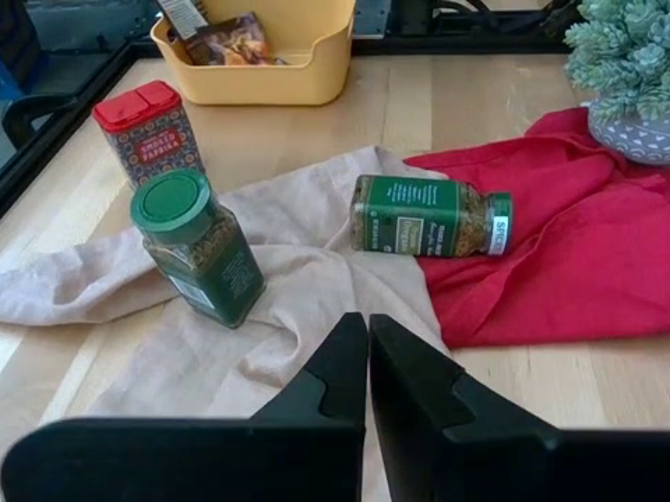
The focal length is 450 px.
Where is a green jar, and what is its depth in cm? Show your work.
Pixel: (194, 241)
Endpoints: (165, 274), (236, 221)
Apparent size = √((236 - 165)² + (274 - 221)²) = 89 px
Actual size ≈ 5.1 cm
Depth = focal length × actual size / apparent size = 450 × 5.1 / 89 = 25.8 cm
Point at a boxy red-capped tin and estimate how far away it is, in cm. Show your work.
Pixel: (143, 117)
Endpoints: (116, 150), (189, 122)
Apparent size = √((189 - 116)² + (150 - 122)²) = 78 px
Actual size ≈ 6.5 cm
Depth = focal length × actual size / apparent size = 450 × 6.5 / 78 = 37.5 cm
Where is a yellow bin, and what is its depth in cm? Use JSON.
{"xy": [306, 27], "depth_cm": 55.0}
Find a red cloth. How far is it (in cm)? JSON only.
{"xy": [626, 265], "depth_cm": 27.4}
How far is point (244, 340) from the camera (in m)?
0.297
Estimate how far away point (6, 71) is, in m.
2.513
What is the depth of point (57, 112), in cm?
50.2
